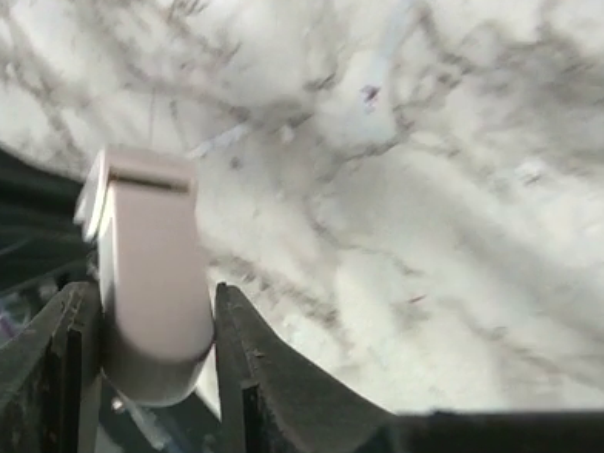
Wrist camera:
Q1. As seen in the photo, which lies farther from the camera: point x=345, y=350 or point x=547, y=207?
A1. point x=345, y=350

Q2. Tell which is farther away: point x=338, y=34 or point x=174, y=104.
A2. point x=174, y=104

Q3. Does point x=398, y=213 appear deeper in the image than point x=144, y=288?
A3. yes

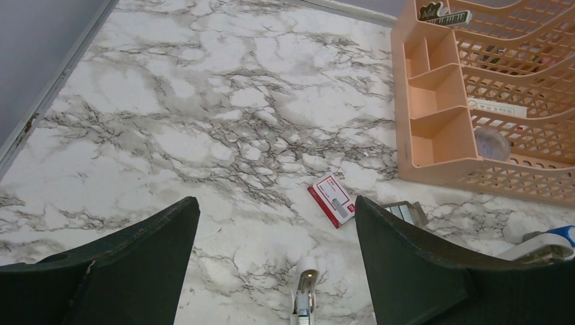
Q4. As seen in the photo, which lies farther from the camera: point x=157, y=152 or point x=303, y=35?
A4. point x=303, y=35

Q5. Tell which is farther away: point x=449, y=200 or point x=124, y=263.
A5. point x=449, y=200

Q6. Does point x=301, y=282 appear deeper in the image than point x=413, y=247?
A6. yes

